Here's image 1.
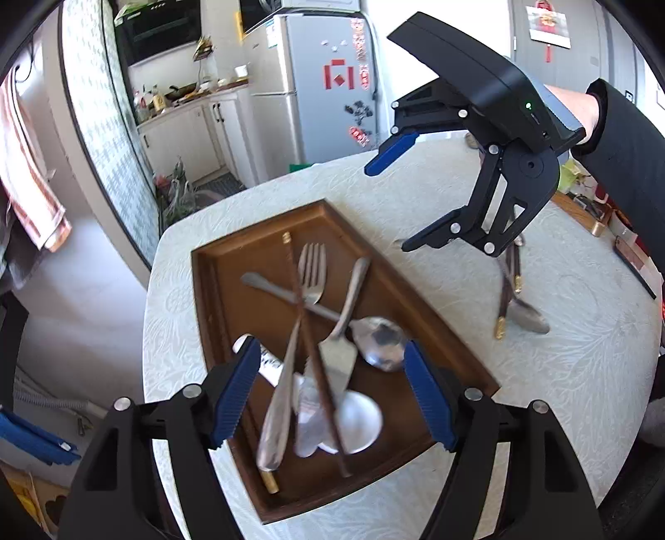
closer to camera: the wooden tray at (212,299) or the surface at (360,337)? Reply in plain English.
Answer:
The nearer to the camera, of the wooden tray at (212,299) and the surface at (360,337), is the surface at (360,337).
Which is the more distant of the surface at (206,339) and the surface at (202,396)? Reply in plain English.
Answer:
Measured from the camera, the farther of the surface at (206,339) and the surface at (202,396) is the surface at (206,339).
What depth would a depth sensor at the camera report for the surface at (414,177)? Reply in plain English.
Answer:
The surface at (414,177) has a depth from the camera of 39.2cm.
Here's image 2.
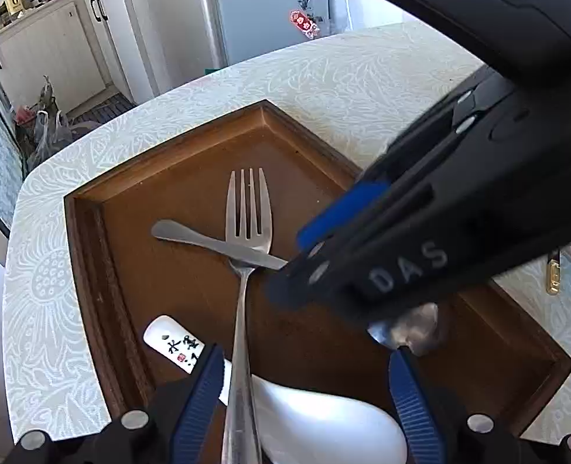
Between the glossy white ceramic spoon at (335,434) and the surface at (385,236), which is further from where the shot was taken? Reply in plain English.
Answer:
Out of the surface at (385,236) and the glossy white ceramic spoon at (335,434), the one further from the camera is the glossy white ceramic spoon at (335,434).
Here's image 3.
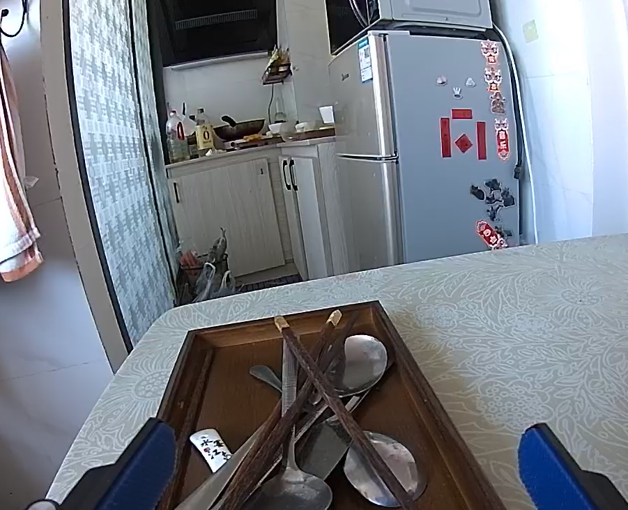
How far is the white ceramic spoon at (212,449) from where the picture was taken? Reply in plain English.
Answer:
The white ceramic spoon at (212,449) sits 22.0cm from the camera.
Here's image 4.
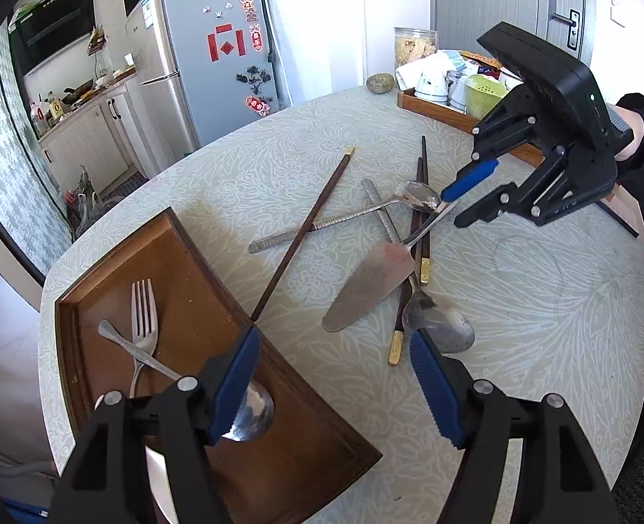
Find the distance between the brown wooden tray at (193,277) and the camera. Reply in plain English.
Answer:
The z-distance from the camera to the brown wooden tray at (193,277) is 20.5cm.
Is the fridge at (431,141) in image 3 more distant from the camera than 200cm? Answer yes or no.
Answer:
No.
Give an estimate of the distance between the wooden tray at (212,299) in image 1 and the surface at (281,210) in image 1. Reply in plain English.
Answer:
In the real scene, the wooden tray at (212,299) in image 1 and the surface at (281,210) in image 1 are separated by 17.8cm, point to point.
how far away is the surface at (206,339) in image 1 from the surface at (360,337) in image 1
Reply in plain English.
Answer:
A string stretched from the surface at (360,337) in image 1 to the surface at (206,339) in image 1 would measure 12.3cm.
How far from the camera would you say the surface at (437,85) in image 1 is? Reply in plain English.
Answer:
The distance between the lens and the surface at (437,85) in image 1 is 14.3cm.
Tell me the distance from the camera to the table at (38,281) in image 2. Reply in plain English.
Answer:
Looking through the camera, the table at (38,281) in image 2 is about 21.8cm away.
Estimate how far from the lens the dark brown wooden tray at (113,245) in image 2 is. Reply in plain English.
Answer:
The distance from the camera to the dark brown wooden tray at (113,245) in image 2 is 21.3cm.
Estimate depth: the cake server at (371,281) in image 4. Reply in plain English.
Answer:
The distance between the lens and the cake server at (371,281) in image 4 is 19.6cm.
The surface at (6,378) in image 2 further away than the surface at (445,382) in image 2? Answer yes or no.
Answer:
Yes.
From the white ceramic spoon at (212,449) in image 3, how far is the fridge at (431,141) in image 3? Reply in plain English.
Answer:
The real-world distance between the white ceramic spoon at (212,449) in image 3 and the fridge at (431,141) in image 3 is approximately 91.7cm.
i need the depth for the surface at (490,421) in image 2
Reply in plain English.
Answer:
The camera sees the surface at (490,421) in image 2 at a depth of 6.6cm.
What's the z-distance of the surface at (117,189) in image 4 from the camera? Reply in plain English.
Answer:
The surface at (117,189) in image 4 appears at a camera distance of 155.9cm.
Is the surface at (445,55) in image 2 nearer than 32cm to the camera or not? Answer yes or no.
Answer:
No.
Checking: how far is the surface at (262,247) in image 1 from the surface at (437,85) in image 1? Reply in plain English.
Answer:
The distance of the surface at (262,247) in image 1 from the surface at (437,85) in image 1 is about 24.1cm.
